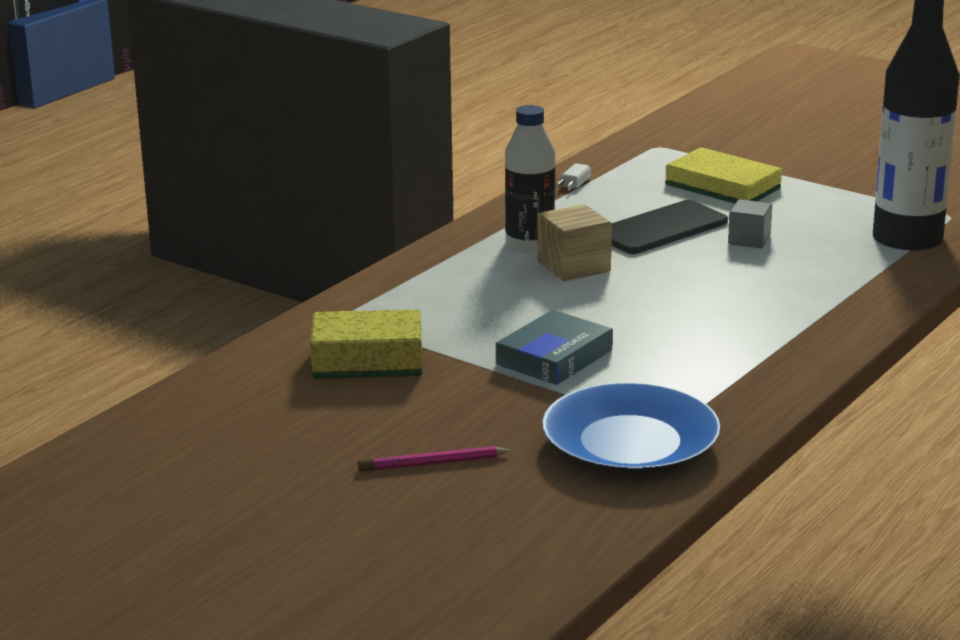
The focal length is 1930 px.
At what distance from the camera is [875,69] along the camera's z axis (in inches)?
103.16

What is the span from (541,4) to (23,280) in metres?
2.035

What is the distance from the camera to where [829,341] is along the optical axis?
187.3cm

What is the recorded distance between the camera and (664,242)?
6.839 ft

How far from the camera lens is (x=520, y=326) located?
75.20 inches

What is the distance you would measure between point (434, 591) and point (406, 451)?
222 millimetres

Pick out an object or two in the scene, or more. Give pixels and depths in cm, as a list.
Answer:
- plug (575, 176): 223.1 cm
- plate (631, 425): 171.6 cm

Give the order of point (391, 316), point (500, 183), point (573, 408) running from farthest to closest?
point (500, 183) → point (391, 316) → point (573, 408)

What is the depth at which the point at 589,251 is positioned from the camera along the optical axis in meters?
2.003

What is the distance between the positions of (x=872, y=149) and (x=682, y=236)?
37.4cm

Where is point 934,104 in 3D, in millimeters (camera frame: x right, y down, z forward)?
(471, -223, 1996)

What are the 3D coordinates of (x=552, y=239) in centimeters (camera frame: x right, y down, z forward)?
(7.5, -8.4, 200.6)

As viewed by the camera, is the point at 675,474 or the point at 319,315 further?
the point at 319,315

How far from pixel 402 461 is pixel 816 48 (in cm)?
128.3

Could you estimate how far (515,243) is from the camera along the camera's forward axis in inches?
81.62

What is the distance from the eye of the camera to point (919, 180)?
2.032 meters

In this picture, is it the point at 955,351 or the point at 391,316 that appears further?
the point at 955,351

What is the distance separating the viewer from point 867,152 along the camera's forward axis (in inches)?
91.95
